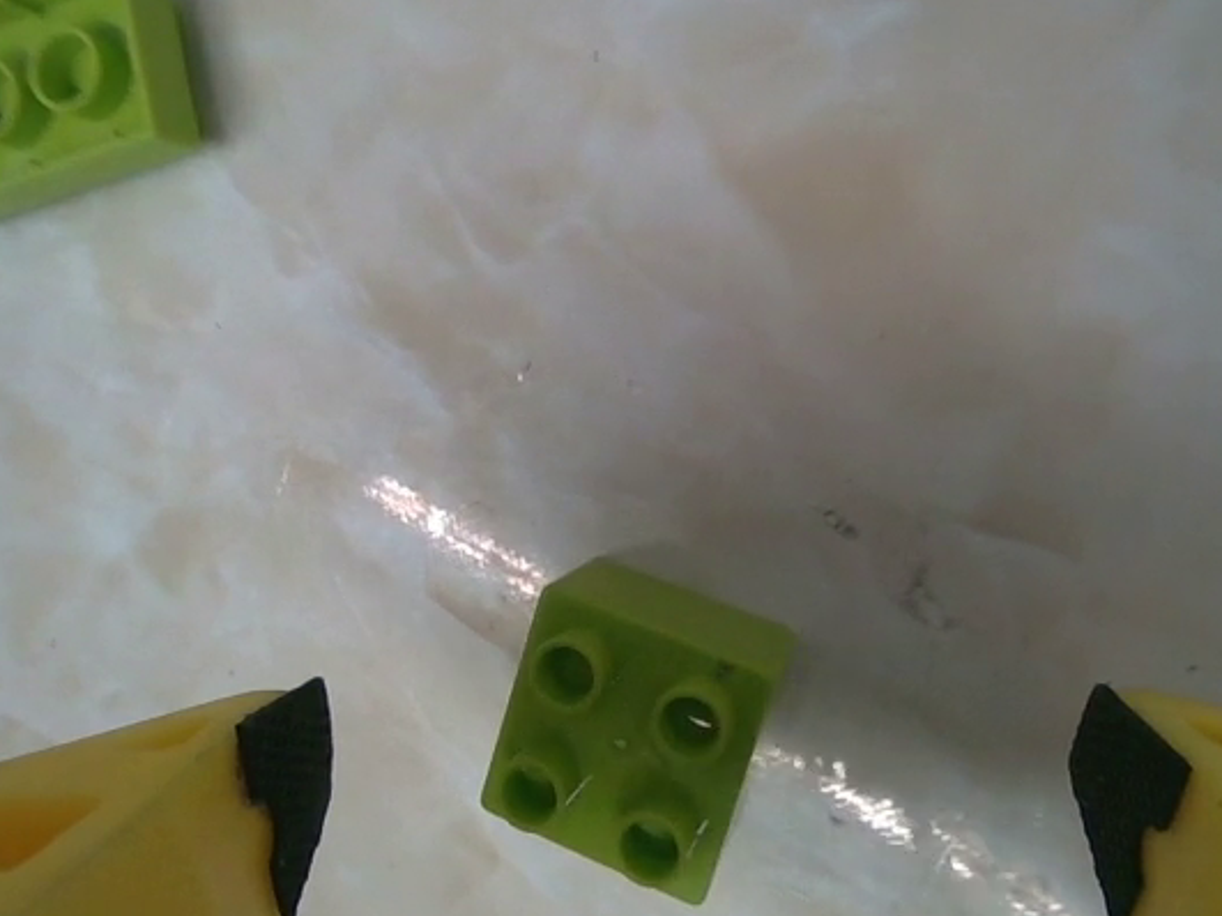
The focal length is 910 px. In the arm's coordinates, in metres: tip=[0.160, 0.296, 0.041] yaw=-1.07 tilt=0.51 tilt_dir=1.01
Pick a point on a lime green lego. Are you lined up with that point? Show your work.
Lime green lego: pixel (643, 684)
Spot straight below the gripper: (732, 686)
Error right in the image ≈ -0.011 m
Error up in the image ≈ -0.001 m
Image right, in the arm's axes = (cos(yaw), sin(yaw)) = (cos(-1.07), sin(-1.07)) = (0.480, -0.877)
Image up, in the arm's axes = (-sin(yaw), cos(yaw)) = (0.877, 0.480)
Move = error right × image right + error up × image up = -0.011 × (0.480, -0.877) + (-0.001) × (0.877, 0.480) = (-0.006, 0.009) m
New position = tip + move = (0.160, 0.296) + (-0.006, 0.009) = (0.154, 0.305) m
Length of the move = √((-0.006)² + 0.009²) = 0.011 m
Lined up (within 0.02 m)? 0.011 < 0.02, so yes
